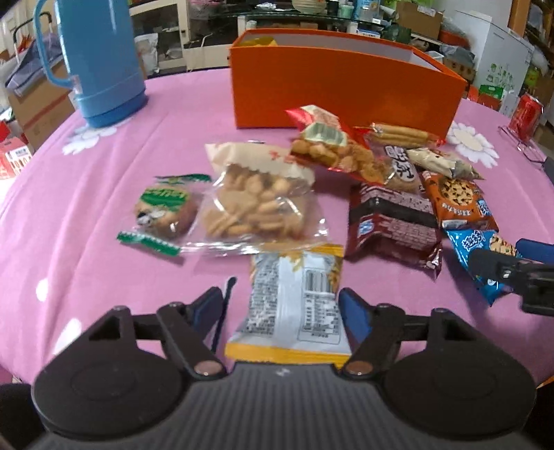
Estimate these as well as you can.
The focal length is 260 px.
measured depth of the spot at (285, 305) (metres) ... 0.136
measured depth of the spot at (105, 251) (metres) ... 0.179
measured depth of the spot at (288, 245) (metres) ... 0.167
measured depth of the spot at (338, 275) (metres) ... 0.163
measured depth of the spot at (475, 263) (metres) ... 0.137
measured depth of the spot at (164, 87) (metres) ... 0.406
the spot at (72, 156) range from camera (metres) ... 0.273
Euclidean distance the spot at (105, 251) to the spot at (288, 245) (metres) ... 0.155
